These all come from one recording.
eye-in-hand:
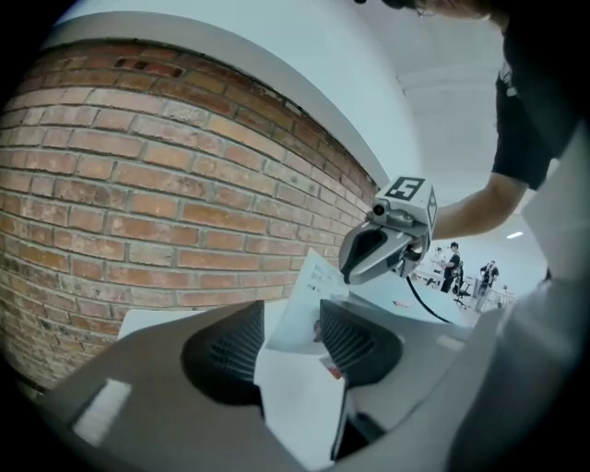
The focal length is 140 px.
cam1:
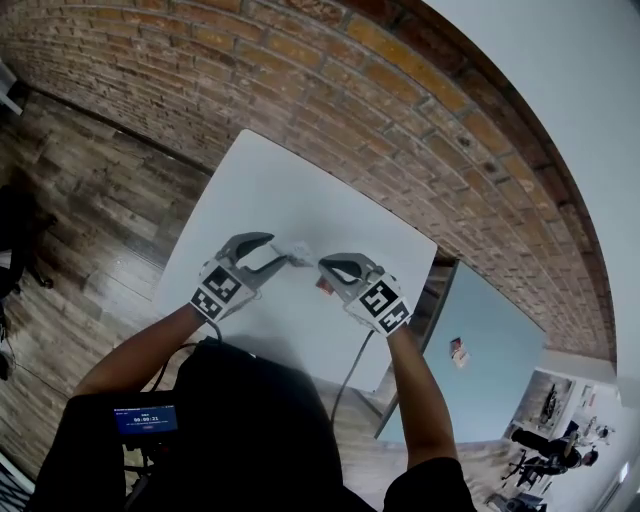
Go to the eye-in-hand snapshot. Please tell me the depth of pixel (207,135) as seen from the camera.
approximately 0.264 m
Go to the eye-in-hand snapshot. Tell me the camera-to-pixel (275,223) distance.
approximately 0.436 m
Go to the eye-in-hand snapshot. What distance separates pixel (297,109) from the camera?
approximately 0.386 m
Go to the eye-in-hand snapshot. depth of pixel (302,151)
approximately 0.442 m
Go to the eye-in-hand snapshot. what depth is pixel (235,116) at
approximately 0.288 m
